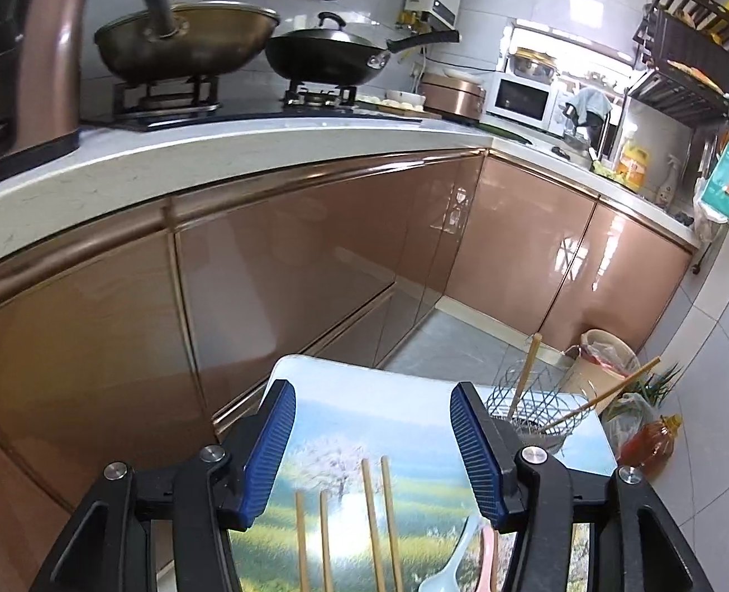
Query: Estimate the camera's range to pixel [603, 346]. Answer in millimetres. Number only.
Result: 1082
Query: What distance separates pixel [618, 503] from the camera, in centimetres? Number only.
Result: 5.2
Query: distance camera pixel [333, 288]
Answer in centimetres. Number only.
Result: 60.4
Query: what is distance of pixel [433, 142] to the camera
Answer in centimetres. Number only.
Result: 67.2
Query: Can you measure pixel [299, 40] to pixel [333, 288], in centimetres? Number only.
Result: 53.8
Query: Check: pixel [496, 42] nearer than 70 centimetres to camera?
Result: nope
